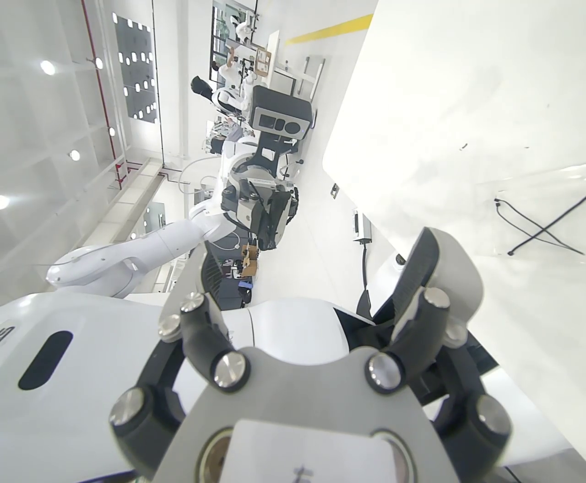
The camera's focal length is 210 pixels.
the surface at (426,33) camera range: 399 millimeters
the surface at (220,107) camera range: 2633 millimeters
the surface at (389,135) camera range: 465 millimeters
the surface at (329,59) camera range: 2376 millimeters
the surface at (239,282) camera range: 4827 millimeters
